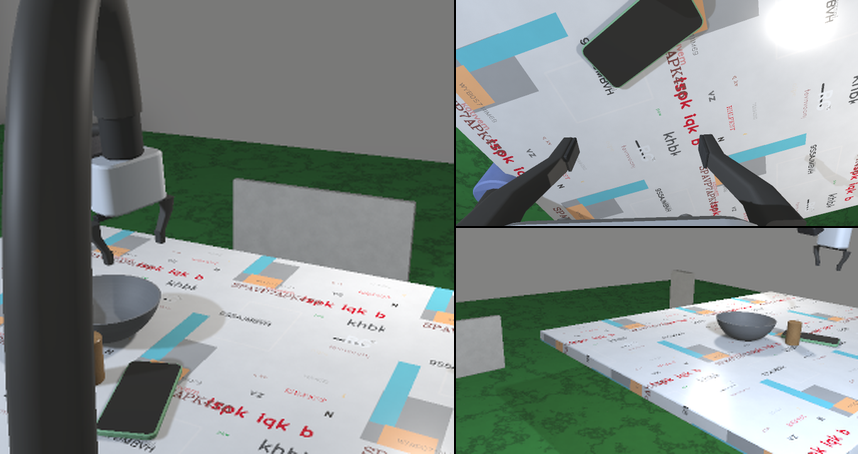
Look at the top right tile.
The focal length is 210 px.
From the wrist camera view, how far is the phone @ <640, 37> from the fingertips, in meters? 0.199 m
